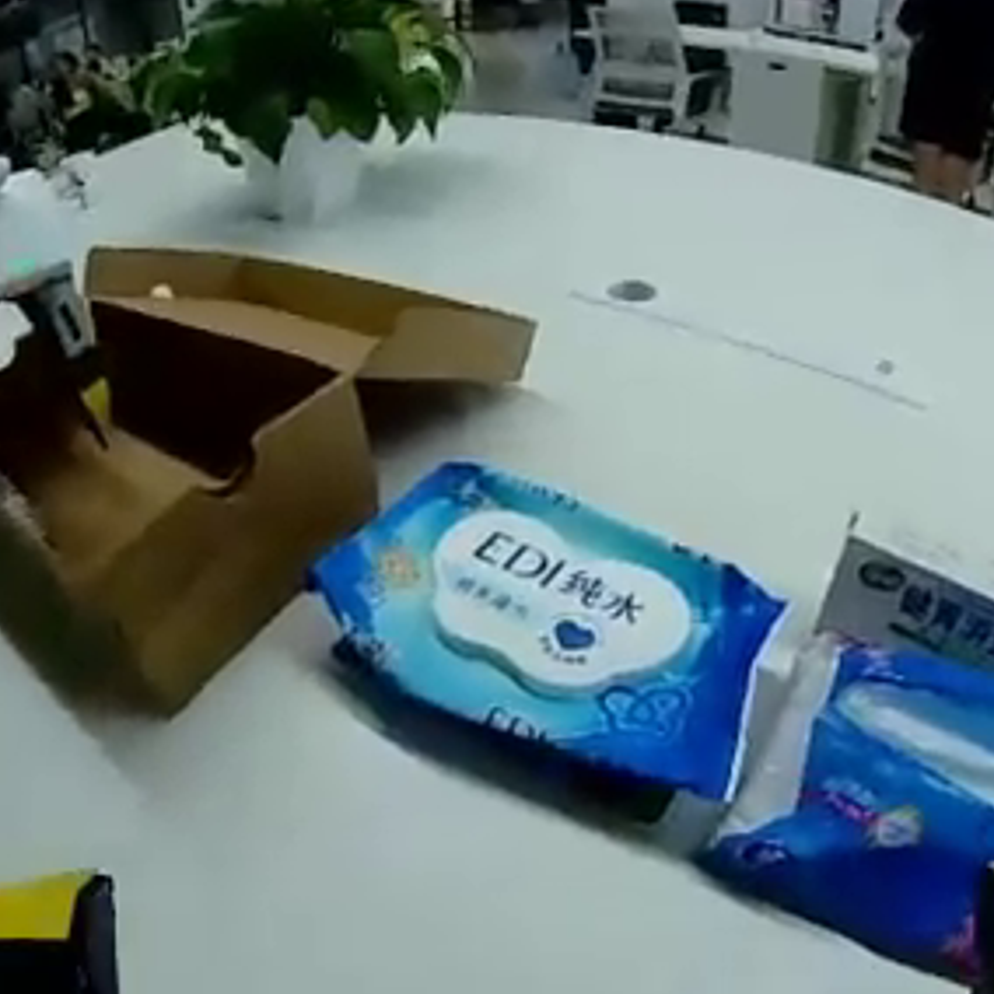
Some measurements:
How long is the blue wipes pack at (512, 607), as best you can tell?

~0.176 metres

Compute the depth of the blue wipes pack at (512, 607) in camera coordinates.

~0.290 metres

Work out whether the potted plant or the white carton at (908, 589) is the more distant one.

the potted plant

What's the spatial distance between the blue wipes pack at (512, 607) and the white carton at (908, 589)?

~0.162 metres

